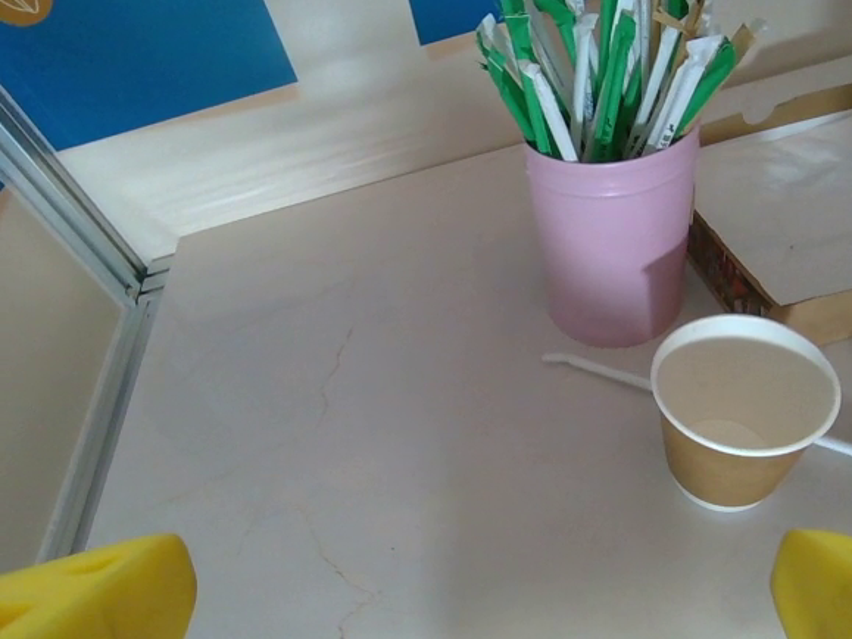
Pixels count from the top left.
Question: Please say if the paper cup is on the left or right of the tool.
Answer: right

Question: Looking at the gripper, is the loose stick off to its left or its right?
Answer: right

Question: Teleop check — nudging the hand 20 centimetres forward, would it still be short of the loose stick? Write 1 for yes and 0 for no.
Answer: 1

Question: How far away along the pointing direction is the paper cup from the gripper fingertips (centimetres)? No need to be exact.
Answer: roughly 24 centimetres

